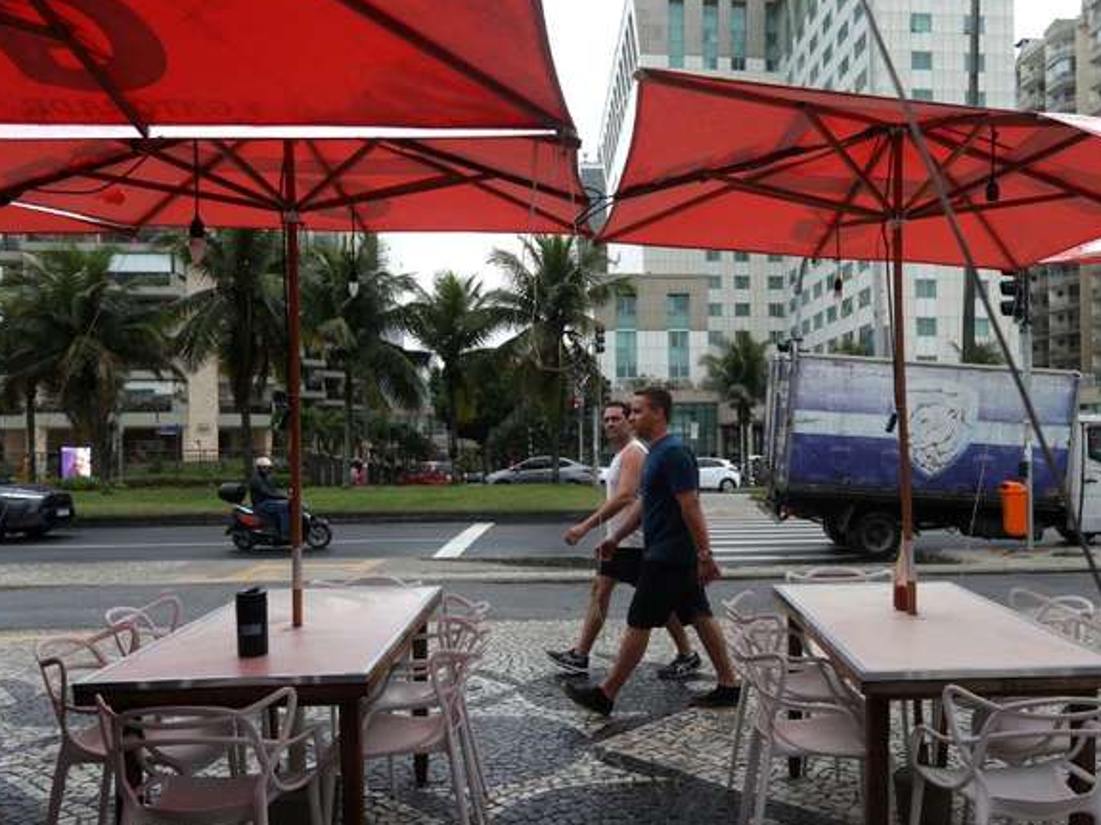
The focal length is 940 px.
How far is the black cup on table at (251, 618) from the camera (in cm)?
343.2
